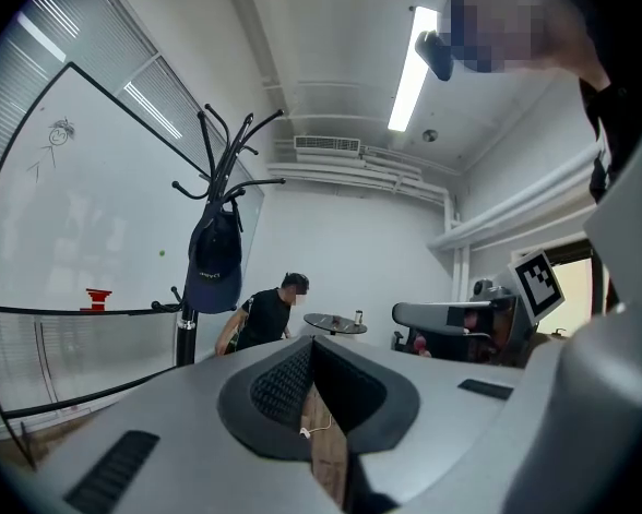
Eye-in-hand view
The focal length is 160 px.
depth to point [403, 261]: 7.5 ft
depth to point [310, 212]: 8.3 ft
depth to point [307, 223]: 8.1 ft
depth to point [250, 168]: 6.1 ft
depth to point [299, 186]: 8.7 ft
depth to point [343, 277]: 7.5 ft
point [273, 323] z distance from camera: 4.5 ft
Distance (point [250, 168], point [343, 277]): 6.3 ft
